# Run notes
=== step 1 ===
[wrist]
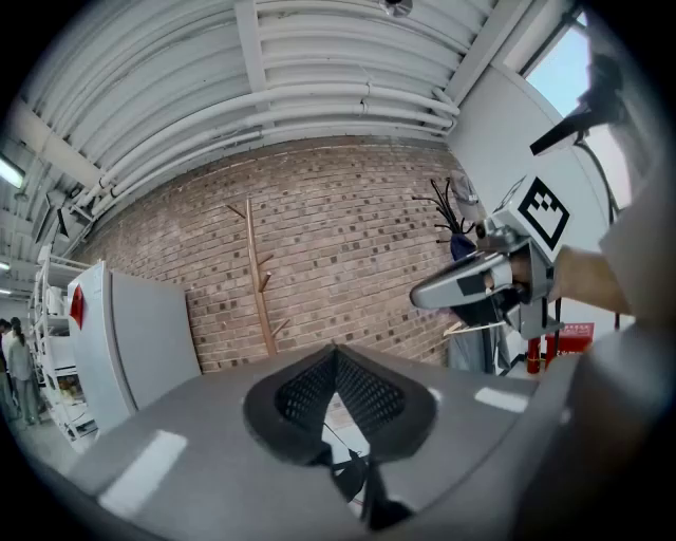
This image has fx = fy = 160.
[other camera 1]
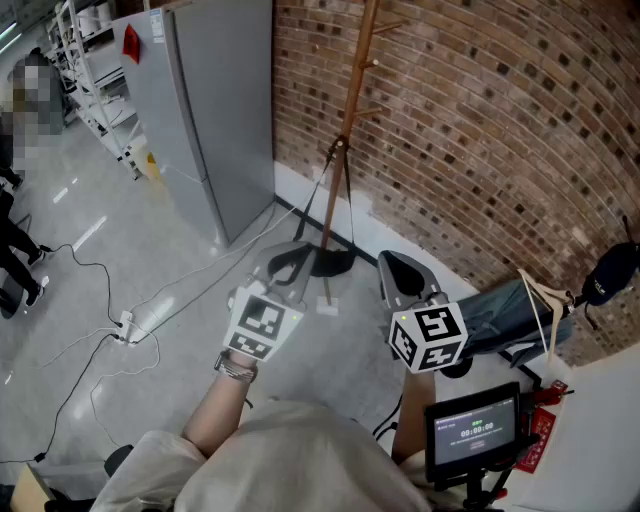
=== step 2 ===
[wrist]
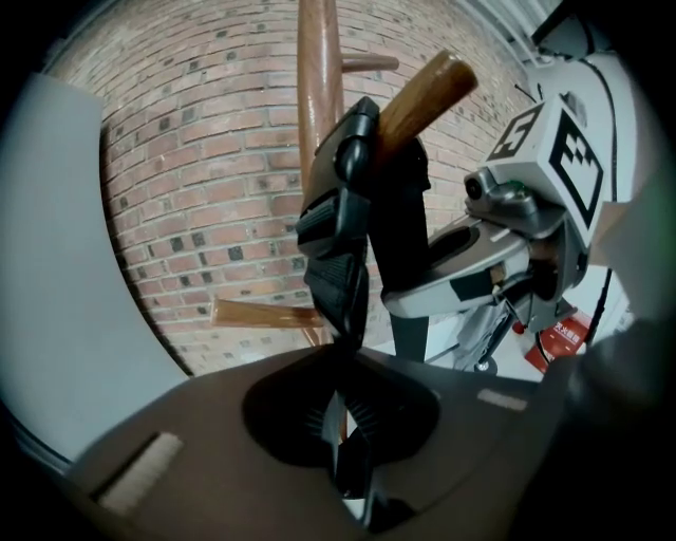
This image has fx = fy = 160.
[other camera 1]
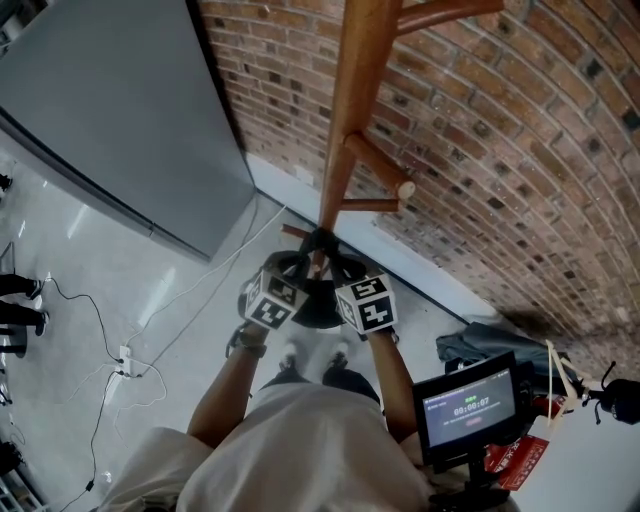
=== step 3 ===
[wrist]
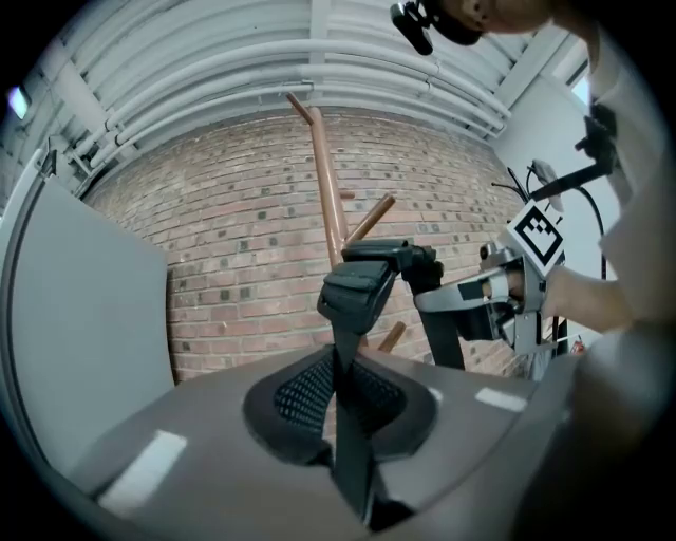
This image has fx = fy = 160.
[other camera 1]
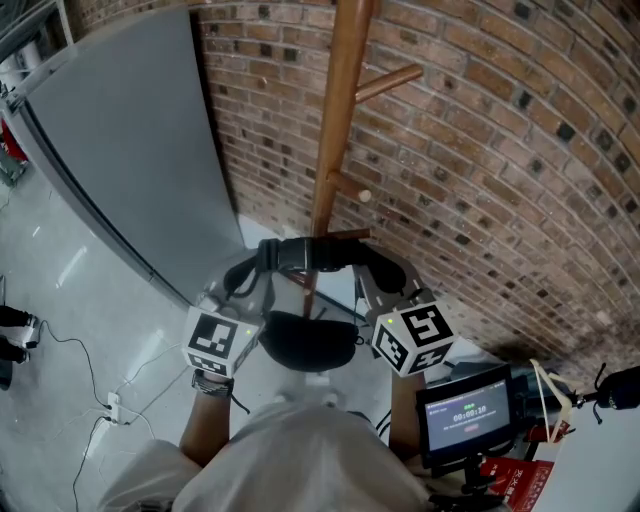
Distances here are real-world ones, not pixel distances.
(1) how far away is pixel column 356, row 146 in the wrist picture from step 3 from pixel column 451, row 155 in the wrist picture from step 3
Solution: 74.1cm
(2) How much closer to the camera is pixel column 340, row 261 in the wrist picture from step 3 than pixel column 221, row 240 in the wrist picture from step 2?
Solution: 17.3cm
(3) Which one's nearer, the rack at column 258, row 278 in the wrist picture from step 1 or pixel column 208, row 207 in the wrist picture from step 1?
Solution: the rack at column 258, row 278 in the wrist picture from step 1
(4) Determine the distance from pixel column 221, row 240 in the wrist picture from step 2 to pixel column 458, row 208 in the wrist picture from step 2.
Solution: 87.8cm
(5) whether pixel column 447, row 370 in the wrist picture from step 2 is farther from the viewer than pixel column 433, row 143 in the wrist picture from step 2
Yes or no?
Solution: no
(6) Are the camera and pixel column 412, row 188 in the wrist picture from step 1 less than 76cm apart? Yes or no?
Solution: no
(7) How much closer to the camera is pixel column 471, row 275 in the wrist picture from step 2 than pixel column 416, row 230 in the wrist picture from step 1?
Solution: 97.9cm
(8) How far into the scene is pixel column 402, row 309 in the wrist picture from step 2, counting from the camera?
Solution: 12.0cm
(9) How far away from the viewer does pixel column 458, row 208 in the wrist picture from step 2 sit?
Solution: 55.6cm
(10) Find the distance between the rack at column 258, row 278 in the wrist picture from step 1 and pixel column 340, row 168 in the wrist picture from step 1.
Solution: 101.4cm
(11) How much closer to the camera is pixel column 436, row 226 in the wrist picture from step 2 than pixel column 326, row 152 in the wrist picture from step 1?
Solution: 54.7cm
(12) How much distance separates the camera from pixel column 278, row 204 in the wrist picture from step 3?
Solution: 58.7cm
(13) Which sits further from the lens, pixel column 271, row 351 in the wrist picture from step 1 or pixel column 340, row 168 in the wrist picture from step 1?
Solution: pixel column 340, row 168 in the wrist picture from step 1
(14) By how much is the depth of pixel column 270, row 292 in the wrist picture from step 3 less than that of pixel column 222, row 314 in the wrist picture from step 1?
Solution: 30.3cm
